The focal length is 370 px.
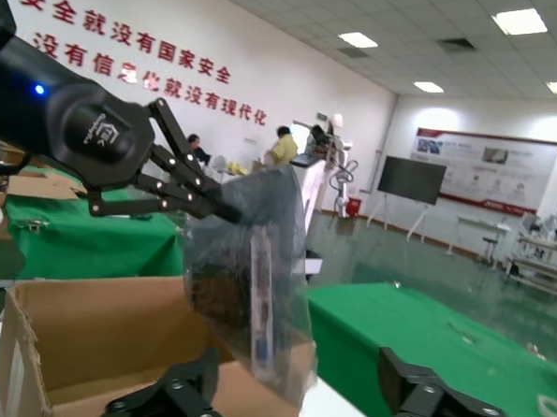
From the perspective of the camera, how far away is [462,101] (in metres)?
7.575

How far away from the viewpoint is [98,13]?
5.546 metres

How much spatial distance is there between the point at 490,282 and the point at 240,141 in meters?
4.938

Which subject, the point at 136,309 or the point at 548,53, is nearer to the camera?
the point at 136,309

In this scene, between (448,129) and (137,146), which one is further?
(448,129)

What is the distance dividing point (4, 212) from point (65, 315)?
3.186 feet

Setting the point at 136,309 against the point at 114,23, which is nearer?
the point at 136,309

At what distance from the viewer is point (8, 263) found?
2447 millimetres

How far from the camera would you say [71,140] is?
0.267 metres

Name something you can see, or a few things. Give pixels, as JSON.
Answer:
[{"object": "graphics card", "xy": [261, 297]}]

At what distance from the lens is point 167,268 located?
1.471 metres

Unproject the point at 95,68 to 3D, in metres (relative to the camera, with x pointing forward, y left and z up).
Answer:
(5.666, 2.836, 2.164)

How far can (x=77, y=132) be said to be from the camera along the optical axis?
0.268 meters

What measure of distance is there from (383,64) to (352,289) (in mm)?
6989

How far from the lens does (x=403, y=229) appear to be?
7893mm

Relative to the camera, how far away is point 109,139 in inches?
11.03

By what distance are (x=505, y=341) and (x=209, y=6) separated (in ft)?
22.252

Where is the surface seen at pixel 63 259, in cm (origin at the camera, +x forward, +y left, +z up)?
(123.0, 72.9, -17.3)
